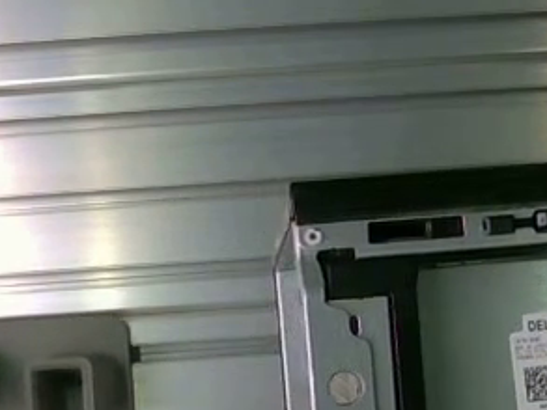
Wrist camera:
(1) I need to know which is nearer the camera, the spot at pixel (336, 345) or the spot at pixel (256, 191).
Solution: the spot at pixel (336, 345)
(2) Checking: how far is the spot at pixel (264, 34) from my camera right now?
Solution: 15.5 inches
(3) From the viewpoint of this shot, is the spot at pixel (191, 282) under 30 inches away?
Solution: yes
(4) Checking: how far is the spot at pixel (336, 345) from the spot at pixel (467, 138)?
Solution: 8.7 inches
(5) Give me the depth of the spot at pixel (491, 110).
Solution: 15.3 inches
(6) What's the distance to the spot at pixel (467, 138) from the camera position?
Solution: 15.2 inches
